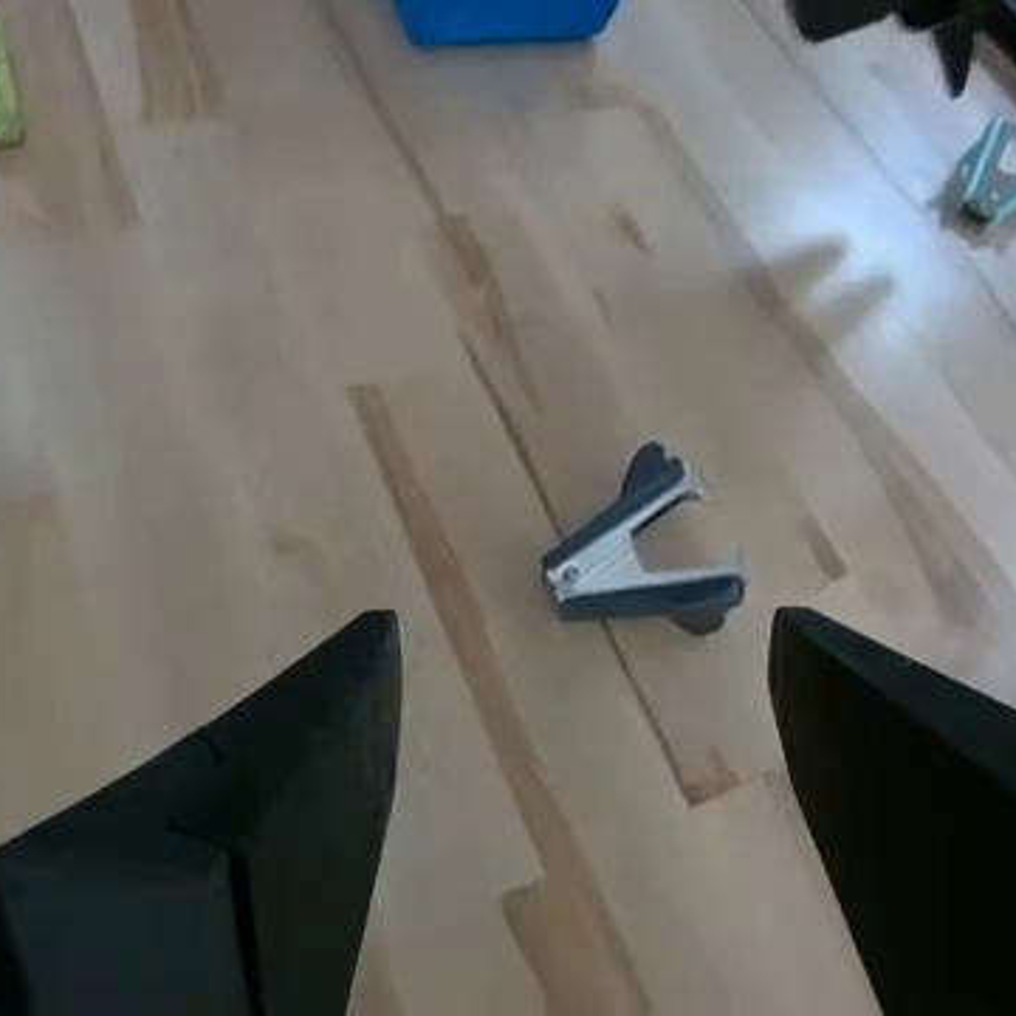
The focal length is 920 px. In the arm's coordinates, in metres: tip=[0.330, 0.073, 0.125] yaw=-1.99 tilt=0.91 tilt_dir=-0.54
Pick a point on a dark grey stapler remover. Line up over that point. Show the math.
Dark grey stapler remover: at (599, 574)
Spot straight below the gripper: (477, 870)
Error right in the picture ≈ 0.032 m
Error up in the picture ≈ 0.079 m
Picture right, in the arm's axes = (cos(yaw), sin(yaw)) = (cos(-1.99), sin(-1.99)) = (-0.407, -0.913)
Picture up, in the arm's axes = (-sin(yaw), cos(yaw)) = (0.913, -0.407)
Move = error right × picture right + error up × picture up = 0.032 × (-0.407, -0.913) + 0.079 × (0.913, -0.407) = (0.059, -0.061) m
Goal = tip + move = (0.330, 0.073) + (0.059, -0.061) = (0.389, 0.012) m
Length of the move = √(0.059² + (-0.061)²) = 0.085 m
Lined up already (within 0.02 m)? 0.085 ≥ 0.02, so no
